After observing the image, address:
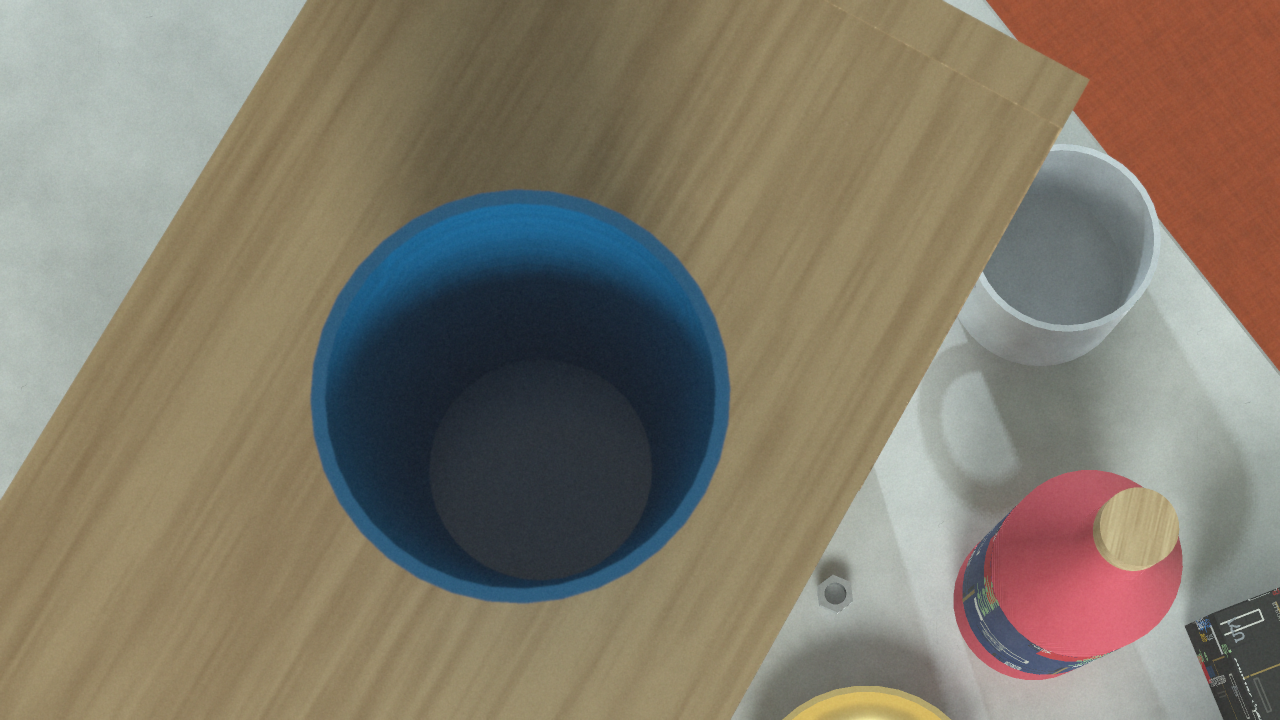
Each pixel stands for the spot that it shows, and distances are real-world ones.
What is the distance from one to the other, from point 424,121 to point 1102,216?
2.401 feet

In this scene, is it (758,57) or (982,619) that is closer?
(758,57)

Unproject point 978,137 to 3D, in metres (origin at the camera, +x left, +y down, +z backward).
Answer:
(-0.084, -0.055, -0.692)

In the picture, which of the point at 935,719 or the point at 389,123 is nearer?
the point at 389,123

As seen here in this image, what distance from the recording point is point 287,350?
683mm

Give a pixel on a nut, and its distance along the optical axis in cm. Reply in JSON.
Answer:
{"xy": [846, 589], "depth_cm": 134.2}

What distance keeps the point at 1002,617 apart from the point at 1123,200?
0.762ft

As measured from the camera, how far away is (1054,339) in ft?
4.270

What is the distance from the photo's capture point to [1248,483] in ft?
4.458

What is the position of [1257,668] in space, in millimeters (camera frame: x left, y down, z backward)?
(-282, 141, -1272)

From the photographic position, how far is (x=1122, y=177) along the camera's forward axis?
4.265 ft

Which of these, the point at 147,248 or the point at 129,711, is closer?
the point at 129,711

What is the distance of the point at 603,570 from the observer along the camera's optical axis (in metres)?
0.560

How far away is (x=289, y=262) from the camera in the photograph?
68.7cm

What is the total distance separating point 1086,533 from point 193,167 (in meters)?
0.525

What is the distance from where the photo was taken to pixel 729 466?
0.678 metres

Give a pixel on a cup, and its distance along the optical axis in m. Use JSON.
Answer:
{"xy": [520, 396], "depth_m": 0.677}

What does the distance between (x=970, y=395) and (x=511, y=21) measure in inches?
27.71

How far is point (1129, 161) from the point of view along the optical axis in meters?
2.312
